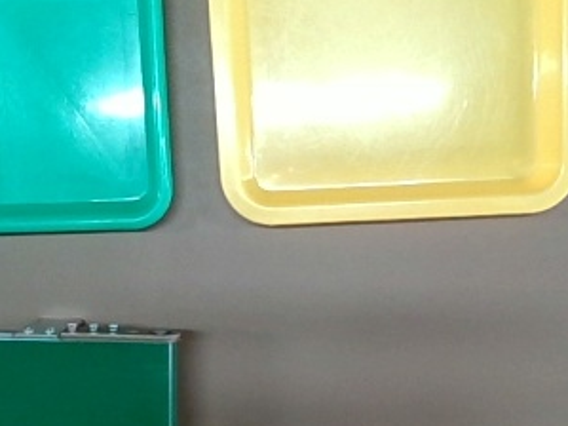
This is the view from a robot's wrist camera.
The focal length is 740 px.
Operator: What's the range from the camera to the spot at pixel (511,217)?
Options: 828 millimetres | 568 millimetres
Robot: 568 millimetres
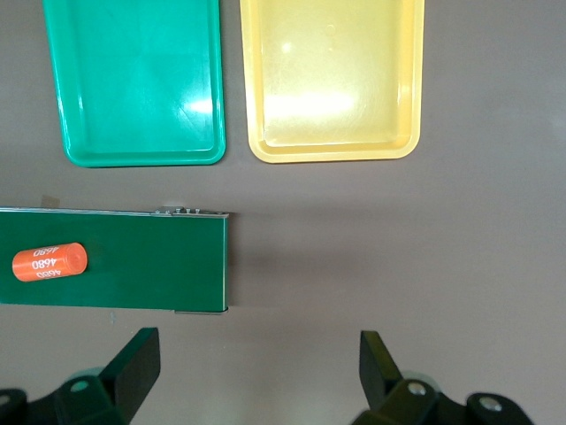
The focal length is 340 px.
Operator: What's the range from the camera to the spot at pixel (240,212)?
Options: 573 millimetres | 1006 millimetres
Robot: 573 millimetres
